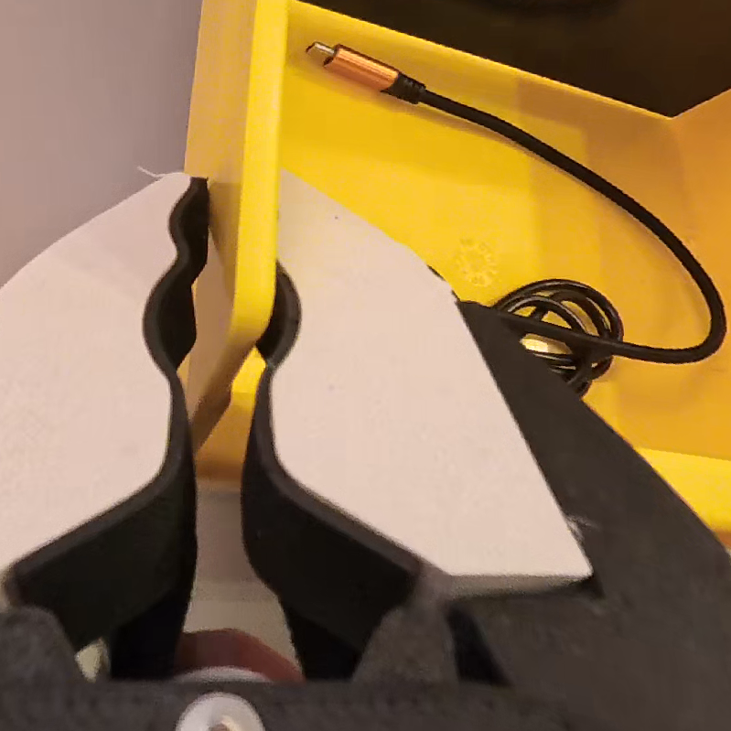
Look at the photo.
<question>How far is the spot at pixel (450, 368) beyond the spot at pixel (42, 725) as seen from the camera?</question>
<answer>0.036 metres</answer>
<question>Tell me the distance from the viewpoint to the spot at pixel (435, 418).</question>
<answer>0.082 metres</answer>
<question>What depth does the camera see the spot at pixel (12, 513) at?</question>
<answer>0.066 metres</answer>
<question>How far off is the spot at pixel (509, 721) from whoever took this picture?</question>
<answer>0.058 metres</answer>
